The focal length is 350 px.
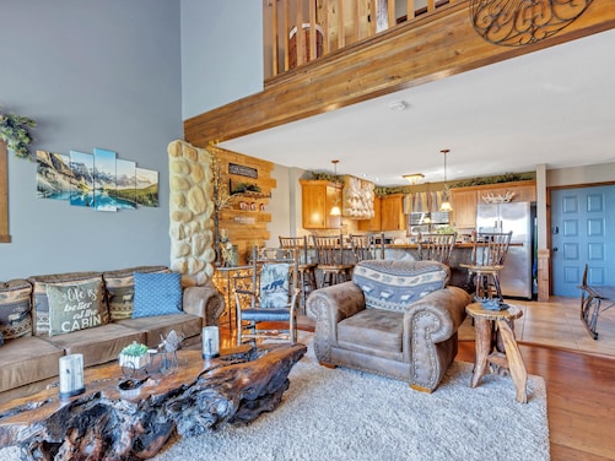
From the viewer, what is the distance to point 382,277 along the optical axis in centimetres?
333

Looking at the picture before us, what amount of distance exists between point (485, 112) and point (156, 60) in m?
3.69

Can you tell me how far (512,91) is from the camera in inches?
135

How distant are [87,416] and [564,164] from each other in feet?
25.7

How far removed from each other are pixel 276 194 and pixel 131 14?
3.22 metres

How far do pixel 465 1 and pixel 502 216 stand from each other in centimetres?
530

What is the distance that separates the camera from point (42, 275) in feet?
9.39

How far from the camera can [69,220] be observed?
310 centimetres

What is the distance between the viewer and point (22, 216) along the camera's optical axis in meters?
2.78

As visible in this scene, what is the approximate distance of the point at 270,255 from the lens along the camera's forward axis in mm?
5095

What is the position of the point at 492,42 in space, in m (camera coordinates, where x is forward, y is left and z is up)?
(2.41, -1.18, 1.21)

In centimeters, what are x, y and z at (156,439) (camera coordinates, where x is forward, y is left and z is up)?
(171, 78, -108)

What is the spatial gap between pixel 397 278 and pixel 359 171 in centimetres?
398

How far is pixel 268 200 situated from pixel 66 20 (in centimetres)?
346

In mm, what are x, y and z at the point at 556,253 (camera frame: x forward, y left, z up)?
(6979, -4617, -438)

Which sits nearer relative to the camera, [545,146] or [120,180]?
[120,180]

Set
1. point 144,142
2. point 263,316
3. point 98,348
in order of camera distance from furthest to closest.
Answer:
point 144,142 > point 263,316 > point 98,348

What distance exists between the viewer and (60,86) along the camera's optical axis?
120 inches

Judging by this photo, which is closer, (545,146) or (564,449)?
(564,449)

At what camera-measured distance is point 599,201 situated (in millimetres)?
6677

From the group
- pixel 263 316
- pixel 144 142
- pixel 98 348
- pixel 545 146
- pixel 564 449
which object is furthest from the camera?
pixel 545 146

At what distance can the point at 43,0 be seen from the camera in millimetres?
2970

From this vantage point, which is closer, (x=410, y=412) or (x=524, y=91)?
(x=410, y=412)
